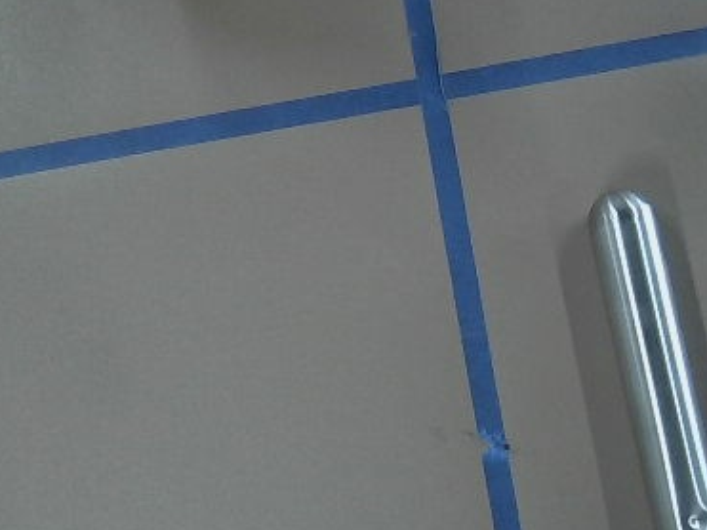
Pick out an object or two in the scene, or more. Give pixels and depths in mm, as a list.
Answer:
- steel muddler (671, 448): 305 mm

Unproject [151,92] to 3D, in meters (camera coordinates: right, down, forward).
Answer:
(-0.076, -0.065, 0.348)

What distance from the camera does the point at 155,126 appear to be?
347mm

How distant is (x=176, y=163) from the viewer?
34.6 cm

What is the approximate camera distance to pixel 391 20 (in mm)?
338

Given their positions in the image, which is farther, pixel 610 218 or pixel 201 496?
pixel 201 496

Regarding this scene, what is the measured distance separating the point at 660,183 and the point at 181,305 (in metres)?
0.186

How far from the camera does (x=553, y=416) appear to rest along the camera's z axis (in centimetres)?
32.6

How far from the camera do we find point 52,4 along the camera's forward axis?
1.160ft

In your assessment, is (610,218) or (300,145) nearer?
(610,218)

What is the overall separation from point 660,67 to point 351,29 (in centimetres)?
11.7

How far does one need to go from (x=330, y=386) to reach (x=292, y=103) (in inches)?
4.23

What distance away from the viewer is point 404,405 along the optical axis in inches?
13.09

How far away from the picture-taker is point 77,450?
347 mm

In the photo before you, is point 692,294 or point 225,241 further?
point 225,241

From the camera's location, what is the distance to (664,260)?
12.28 inches

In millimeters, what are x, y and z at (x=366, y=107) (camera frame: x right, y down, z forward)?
(5, -59, 338)

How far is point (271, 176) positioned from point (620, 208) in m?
0.130
